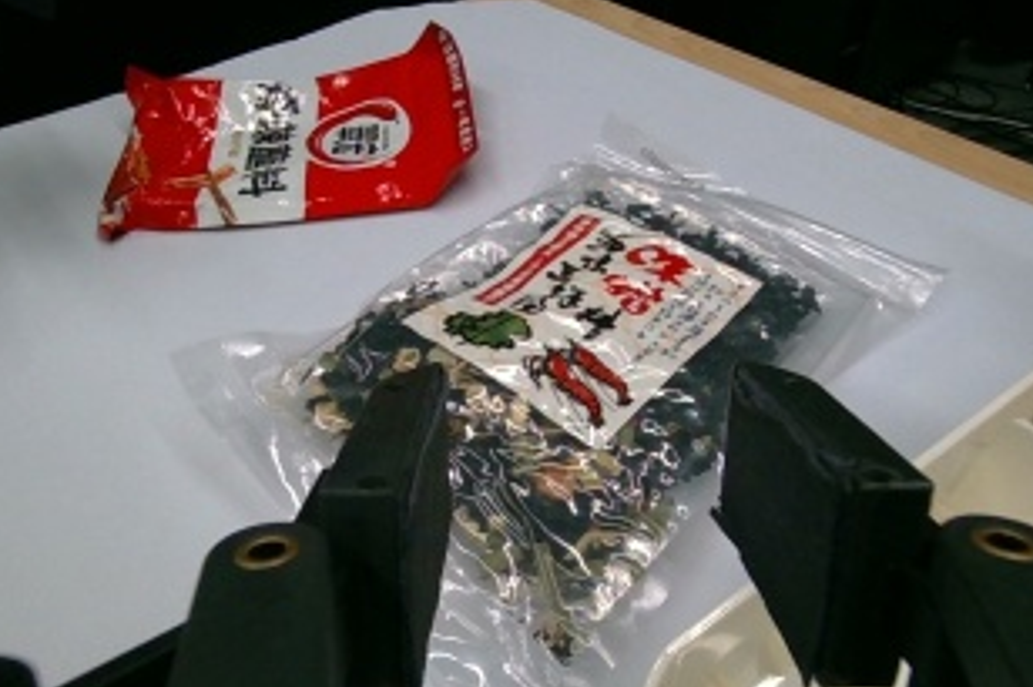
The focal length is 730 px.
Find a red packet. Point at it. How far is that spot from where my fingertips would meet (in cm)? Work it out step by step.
Where the fingertips would meet: pixel (583, 411), depth: about 11.2 cm
Red packet: pixel (347, 142), depth: about 44.1 cm
Forward = object depth - fingertip depth = 44.1 - 11.2 = 32.9 cm
Right of the fingertips: about -11.7 cm
Down from the fingertips: about -14.4 cm
Straight-line distance = sqrt(forward^2 + right^2 + down^2) = sqrt(32.9^2 + (-11.7)^2 + (-14.4)^2) = 37.8 cm
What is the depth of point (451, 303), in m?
0.309
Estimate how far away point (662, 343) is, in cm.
28.6
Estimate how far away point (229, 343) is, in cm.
30.2
